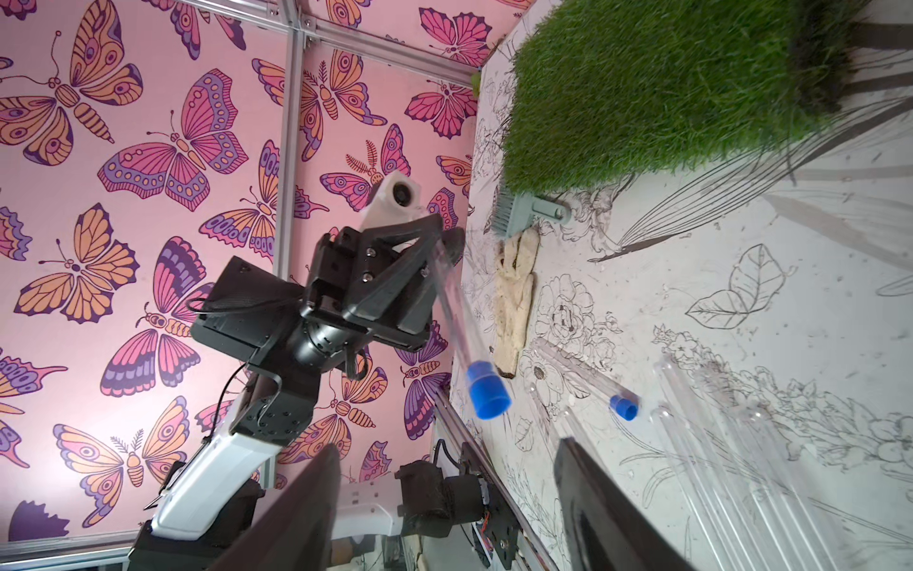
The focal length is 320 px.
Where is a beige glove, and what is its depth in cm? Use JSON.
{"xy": [521, 246], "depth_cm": 46.7}
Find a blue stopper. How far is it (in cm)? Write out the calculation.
Pixel: (490, 395)
Edges: (469, 395), (503, 382)
Size in the image = √((503 − 469)² + (395 − 382)²) = 36 px
Physical size ≈ 1.4 cm
Distance = focal length × physical size ÷ size in the image = 320 × 1.4 ÷ 36 = 12.4 cm
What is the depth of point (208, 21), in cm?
62.4
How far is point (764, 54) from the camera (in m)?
0.18
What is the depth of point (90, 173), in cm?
59.8
